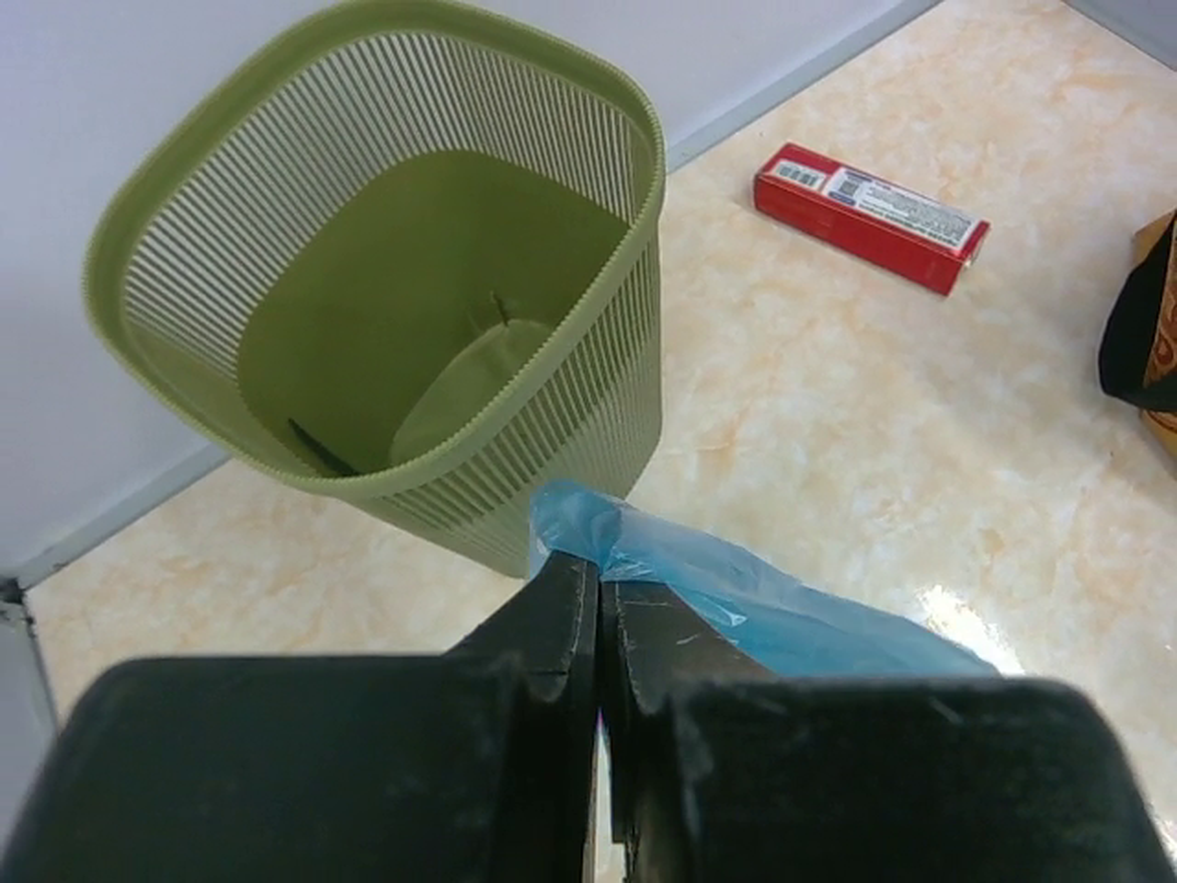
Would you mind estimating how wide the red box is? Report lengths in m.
0.063
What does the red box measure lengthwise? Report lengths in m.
0.187
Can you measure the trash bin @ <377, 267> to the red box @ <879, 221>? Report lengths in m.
0.392
